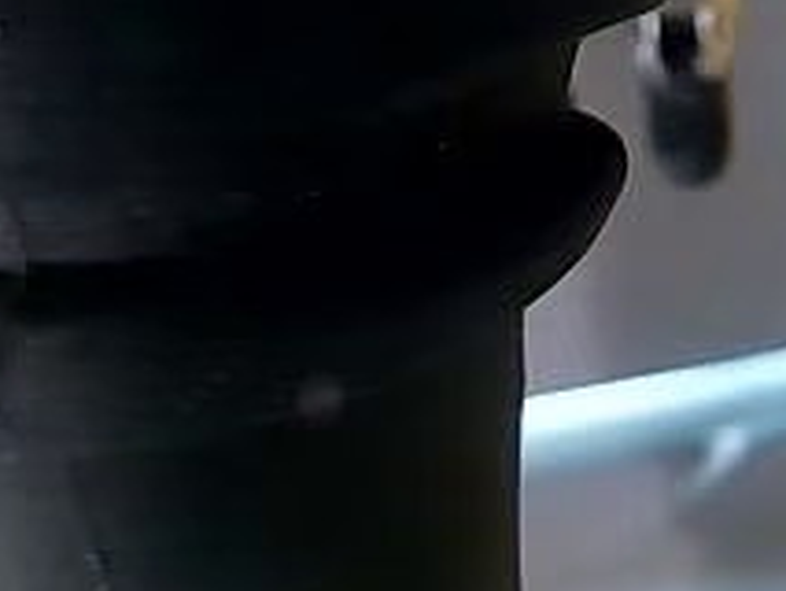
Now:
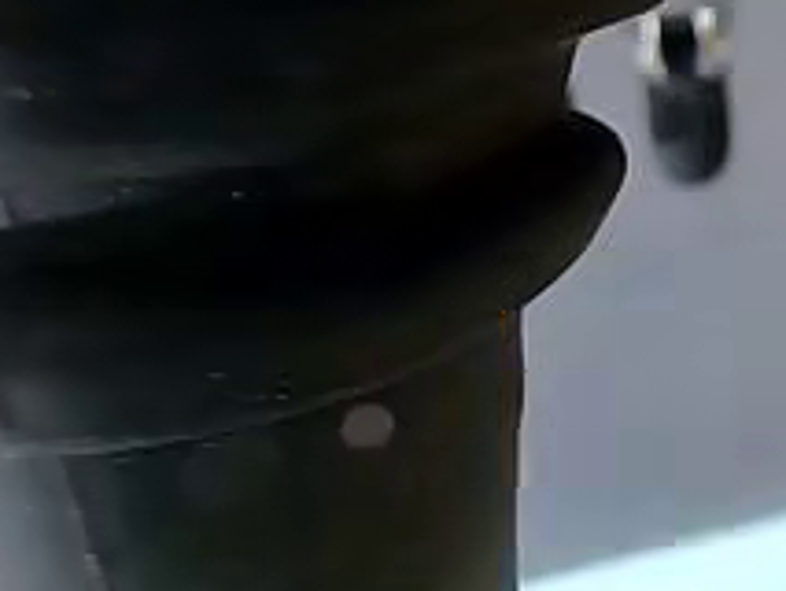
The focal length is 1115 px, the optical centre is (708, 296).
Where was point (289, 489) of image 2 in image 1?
on the gripper
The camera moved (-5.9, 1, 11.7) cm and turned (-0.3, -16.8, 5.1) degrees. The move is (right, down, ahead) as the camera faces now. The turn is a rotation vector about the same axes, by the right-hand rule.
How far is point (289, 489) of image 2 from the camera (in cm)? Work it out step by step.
In image 1: it moves with the camera, so can't triangulate
Estimated depth ≈ 6.5 cm
